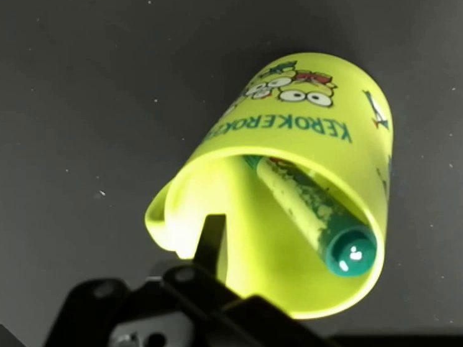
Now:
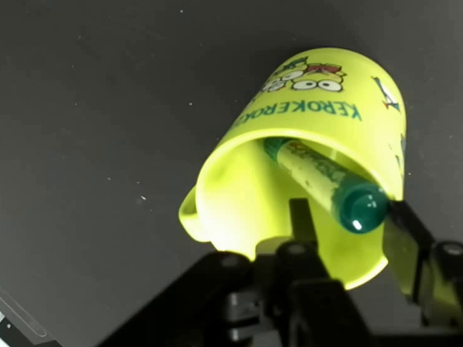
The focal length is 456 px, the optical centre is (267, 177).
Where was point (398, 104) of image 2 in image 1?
[387, 121]
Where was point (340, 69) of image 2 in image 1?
[331, 80]
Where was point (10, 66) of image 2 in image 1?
out of view
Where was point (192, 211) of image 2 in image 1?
[160, 218]
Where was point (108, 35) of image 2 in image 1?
[80, 19]
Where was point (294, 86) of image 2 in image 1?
[281, 96]
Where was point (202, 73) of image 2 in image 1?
[180, 68]
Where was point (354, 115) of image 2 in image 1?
[344, 136]
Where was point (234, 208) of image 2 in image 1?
hidden
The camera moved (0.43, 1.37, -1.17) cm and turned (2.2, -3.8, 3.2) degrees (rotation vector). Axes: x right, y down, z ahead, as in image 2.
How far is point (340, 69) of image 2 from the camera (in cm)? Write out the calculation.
Match in image 1: (331, 80)
Lens distortion: small
Without the rotation = (331, 80) rotated by (-2.2, 3.8, -3.2) degrees = (356, 93)
Disparity in y = 93 − 69 = 24 px
Pixels from centre = 93 − 177 = -84 px
Depth = (focal length × move down − pixels from centre × move ahead) / disparity = (456 × 1.37 − (-84) × (-1.17)) / 24 = (624.72 − 98.28) / 24 = 526.44 / 24 = 21.9 cm
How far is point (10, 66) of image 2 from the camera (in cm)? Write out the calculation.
Match in image 1: out of view, so can't triangulate
Estimated depth ≈ 31.2 cm
